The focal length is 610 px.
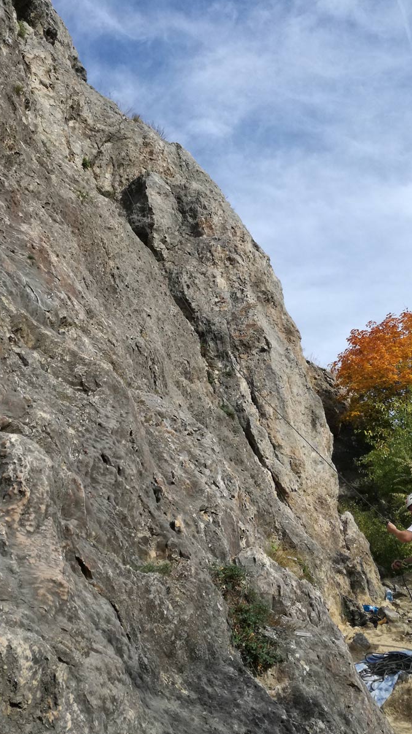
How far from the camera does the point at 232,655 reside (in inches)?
191

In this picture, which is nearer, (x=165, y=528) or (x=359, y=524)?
(x=165, y=528)

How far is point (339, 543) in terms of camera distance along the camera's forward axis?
1308 centimetres

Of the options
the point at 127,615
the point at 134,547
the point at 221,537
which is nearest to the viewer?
the point at 127,615

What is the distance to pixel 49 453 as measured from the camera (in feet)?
15.1

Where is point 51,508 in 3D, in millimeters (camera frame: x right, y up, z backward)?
(-987, -902, -3965)

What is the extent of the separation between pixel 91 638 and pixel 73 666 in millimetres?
291

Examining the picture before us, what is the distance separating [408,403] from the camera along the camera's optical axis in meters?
21.4

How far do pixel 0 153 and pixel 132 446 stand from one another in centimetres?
501

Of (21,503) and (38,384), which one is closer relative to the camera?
(21,503)

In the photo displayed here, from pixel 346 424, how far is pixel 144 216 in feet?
47.3

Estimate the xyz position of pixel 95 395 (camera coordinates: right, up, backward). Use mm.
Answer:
(-1053, -269, -5903)

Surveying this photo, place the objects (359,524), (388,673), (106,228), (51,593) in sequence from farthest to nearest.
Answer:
(359,524) > (106,228) > (388,673) > (51,593)

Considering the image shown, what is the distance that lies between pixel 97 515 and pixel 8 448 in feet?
3.65

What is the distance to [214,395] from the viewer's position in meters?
12.0

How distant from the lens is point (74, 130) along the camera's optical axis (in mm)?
13211

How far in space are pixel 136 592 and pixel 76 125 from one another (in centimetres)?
1143

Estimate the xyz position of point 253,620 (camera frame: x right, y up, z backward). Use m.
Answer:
(0.41, -2.17, -5.29)

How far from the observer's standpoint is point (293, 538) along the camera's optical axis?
32.0 feet

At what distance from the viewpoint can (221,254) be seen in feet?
46.5

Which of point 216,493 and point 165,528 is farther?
point 216,493

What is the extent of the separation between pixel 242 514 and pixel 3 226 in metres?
4.58

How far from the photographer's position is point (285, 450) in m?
13.0
